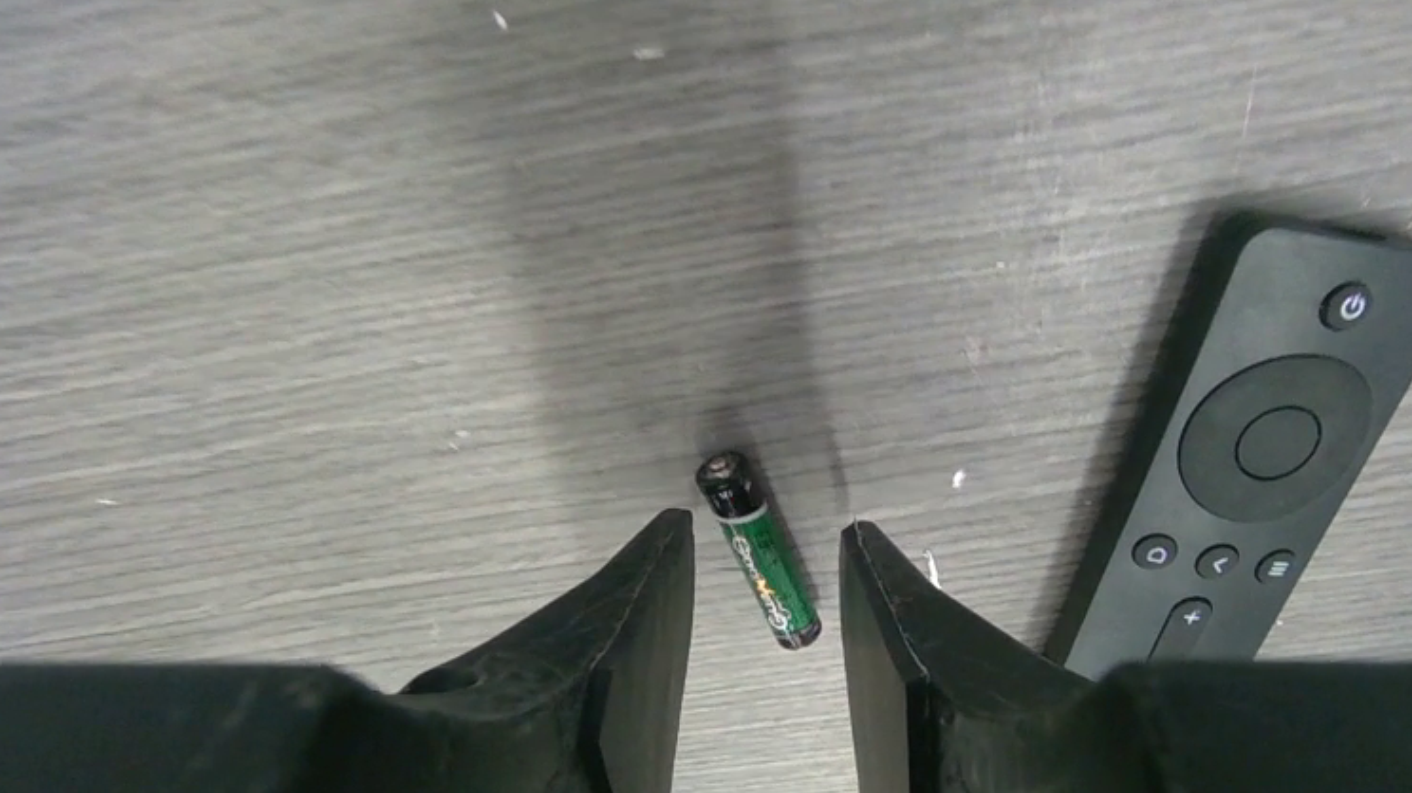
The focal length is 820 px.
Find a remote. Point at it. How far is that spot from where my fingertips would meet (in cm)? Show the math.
Where the fingertips would meet: at (764, 532), depth ~ 14.9 cm
Remote: at (1316, 308), depth ~ 12.7 cm
Forward = object depth - fingertip depth = 12.7 - 14.9 = -2.2 cm
Right of the fingertips ~ 8.7 cm
Down from the fingertips ~ -3.7 cm
Straight-line distance = sqrt(forward**2 + right**2 + down**2) = sqrt((-2.2)**2 + 8.7**2 + (-3.7)**2) = 9.7 cm
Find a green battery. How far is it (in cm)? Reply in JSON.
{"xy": [727, 484], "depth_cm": 15.0}
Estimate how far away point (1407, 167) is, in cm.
12.9
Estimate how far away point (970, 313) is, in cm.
14.1
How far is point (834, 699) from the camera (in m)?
0.184
